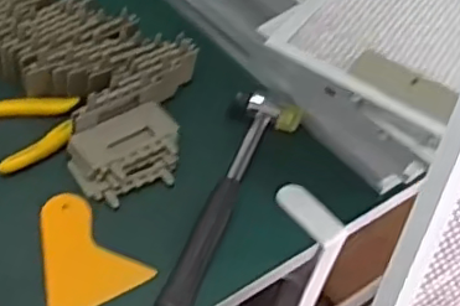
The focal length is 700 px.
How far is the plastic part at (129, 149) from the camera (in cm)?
58.4
